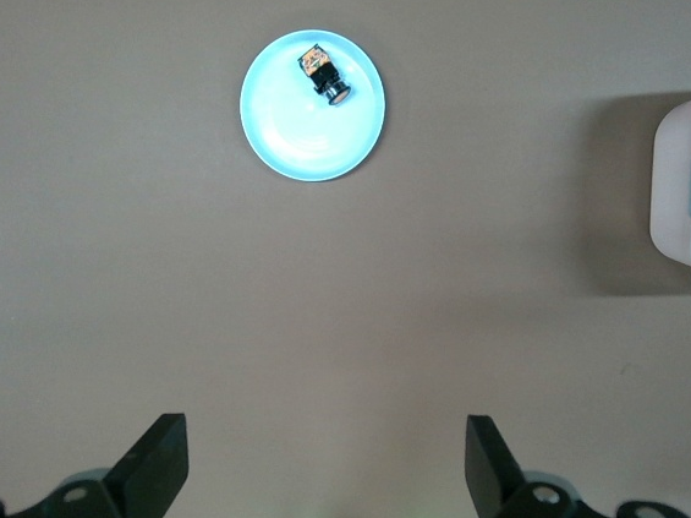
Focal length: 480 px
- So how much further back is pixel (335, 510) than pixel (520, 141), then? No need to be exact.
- 11 centimetres
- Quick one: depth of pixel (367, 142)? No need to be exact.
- 61 centimetres
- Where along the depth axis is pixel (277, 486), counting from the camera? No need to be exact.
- 71 centimetres
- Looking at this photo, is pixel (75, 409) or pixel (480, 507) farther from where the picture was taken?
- pixel (75, 409)
